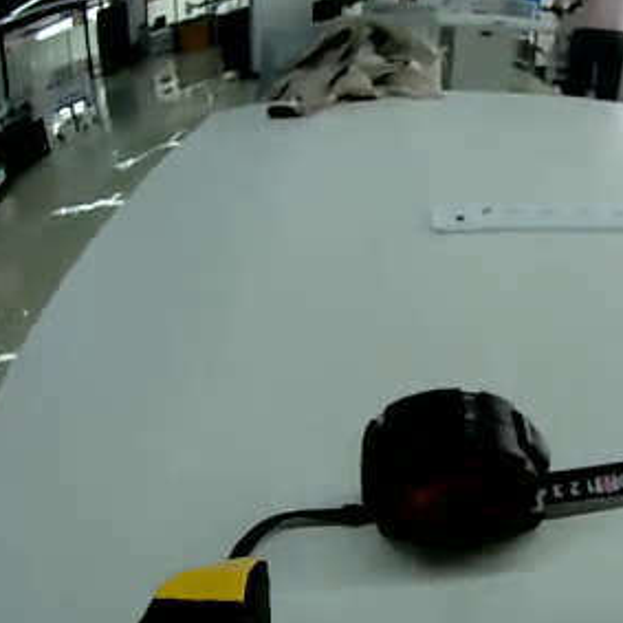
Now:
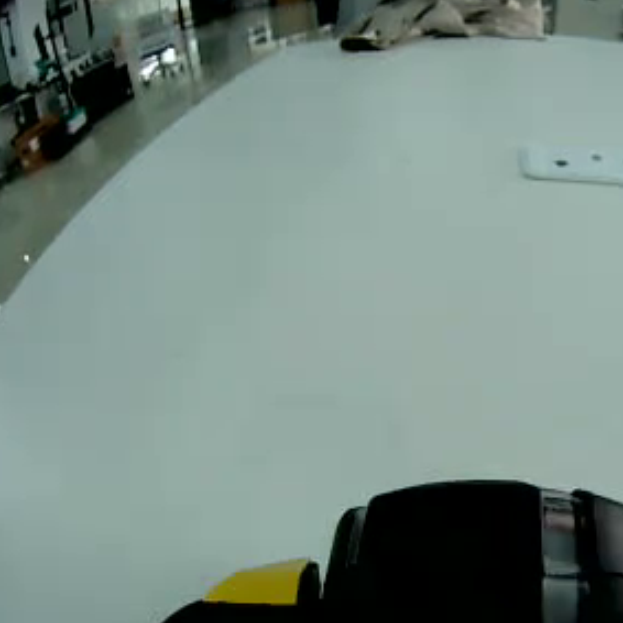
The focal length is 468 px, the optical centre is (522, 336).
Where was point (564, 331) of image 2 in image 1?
[472, 338]
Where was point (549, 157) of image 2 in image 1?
[452, 212]
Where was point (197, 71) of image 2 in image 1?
[107, 123]
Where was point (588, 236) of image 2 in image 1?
[484, 273]
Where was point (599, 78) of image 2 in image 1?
[490, 133]
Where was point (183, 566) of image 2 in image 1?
[244, 513]
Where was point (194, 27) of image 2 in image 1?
[103, 76]
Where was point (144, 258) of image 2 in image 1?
[150, 312]
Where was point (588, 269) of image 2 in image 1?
[485, 296]
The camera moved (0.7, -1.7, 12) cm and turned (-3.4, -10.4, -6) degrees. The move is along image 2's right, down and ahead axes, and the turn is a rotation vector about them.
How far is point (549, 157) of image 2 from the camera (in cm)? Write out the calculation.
Match in image 1: (452, 212)
Lens distortion: too large to triangulate
Estimated depth ≈ 35.2 cm
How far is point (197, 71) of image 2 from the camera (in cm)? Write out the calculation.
Match in image 1: (107, 123)
Lens distortion: too large to triangulate
Estimated depth ≈ 300.6 cm
